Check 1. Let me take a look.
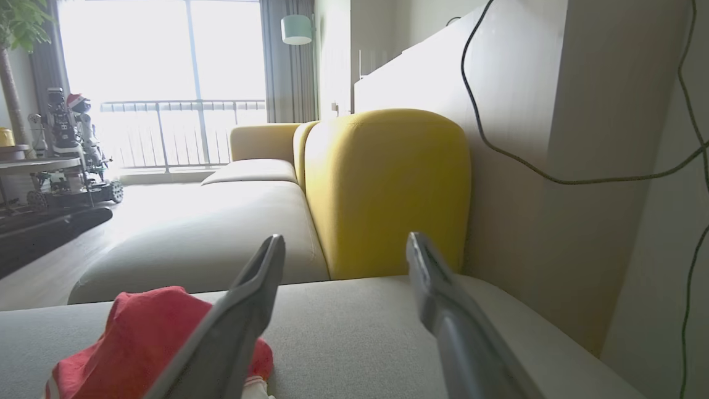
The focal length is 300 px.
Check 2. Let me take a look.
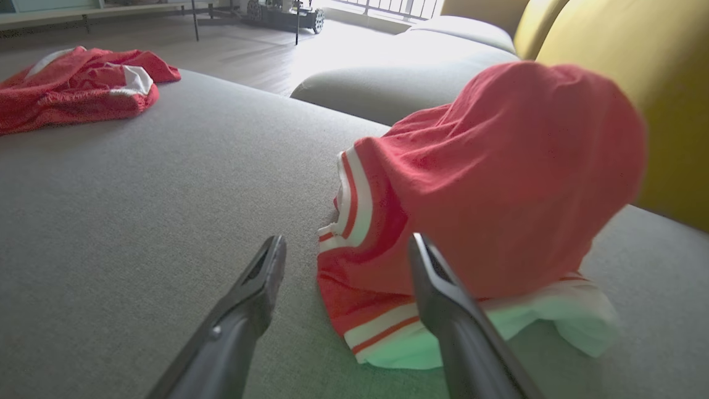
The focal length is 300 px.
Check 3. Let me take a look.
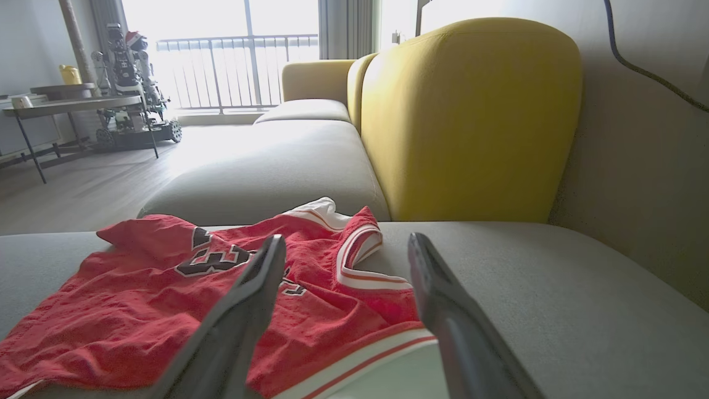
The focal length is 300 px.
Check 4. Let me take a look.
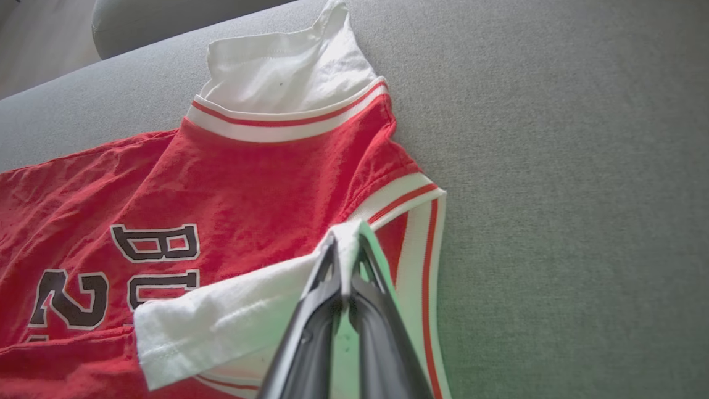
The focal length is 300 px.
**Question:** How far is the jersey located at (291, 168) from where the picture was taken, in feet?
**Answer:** 0.7 feet.

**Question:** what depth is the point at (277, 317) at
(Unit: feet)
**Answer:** The camera is 0.4 feet from the point at (277, 317).

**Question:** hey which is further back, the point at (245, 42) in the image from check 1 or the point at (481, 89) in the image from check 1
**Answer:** The point at (245, 42) in the image from check 1 sits farther back.

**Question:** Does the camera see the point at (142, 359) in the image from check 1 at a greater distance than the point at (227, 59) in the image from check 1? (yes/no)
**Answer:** no

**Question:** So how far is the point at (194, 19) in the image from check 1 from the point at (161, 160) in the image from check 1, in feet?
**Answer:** Estimated: 5.3 feet.

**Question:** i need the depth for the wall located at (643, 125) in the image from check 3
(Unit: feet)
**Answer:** That's 1.4 feet.

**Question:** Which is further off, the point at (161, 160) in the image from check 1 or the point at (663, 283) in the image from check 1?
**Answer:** The point at (161, 160) in the image from check 1.

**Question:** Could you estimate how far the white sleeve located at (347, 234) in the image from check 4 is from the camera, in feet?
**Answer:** 0.3 feet or so.

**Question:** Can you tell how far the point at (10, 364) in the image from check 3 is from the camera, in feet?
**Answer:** It's about 0.7 feet away.

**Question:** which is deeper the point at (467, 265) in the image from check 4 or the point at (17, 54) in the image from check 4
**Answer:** It's the point at (17, 54) in the image from check 4.

